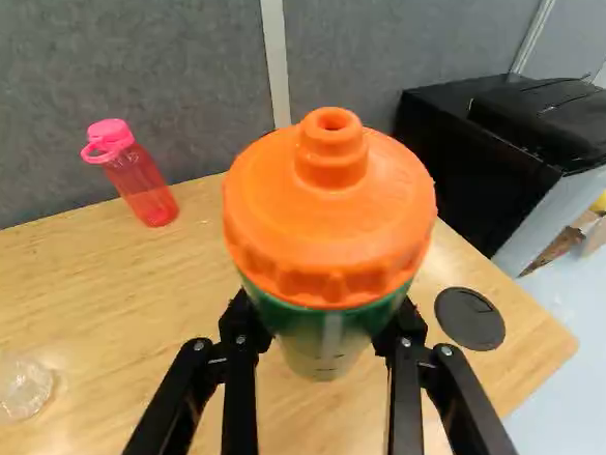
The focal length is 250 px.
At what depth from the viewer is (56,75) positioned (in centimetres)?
39.7

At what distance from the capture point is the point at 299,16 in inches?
18.42

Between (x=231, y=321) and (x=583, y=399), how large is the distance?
136.5 centimetres

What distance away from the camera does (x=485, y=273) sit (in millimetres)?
372

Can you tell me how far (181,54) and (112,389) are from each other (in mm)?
505

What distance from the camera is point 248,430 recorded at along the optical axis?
8.5 centimetres

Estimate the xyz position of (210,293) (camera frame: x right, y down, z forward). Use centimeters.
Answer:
(-13.5, 9.8, 37.0)

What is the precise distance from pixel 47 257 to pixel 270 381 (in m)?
0.433

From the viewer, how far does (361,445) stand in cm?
23.8

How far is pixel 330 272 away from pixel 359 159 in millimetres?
29

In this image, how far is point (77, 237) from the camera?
45.9cm

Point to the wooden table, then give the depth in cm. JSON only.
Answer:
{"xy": [117, 279], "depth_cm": 39.4}

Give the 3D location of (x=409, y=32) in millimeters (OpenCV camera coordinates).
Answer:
(250, -455, 570)

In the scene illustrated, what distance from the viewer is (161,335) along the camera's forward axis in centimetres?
33.0

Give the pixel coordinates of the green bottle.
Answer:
(328,314)

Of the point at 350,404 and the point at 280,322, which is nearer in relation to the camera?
the point at 280,322

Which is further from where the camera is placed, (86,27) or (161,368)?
(86,27)

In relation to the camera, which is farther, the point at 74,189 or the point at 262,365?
the point at 74,189

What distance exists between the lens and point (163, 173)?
55.9 centimetres
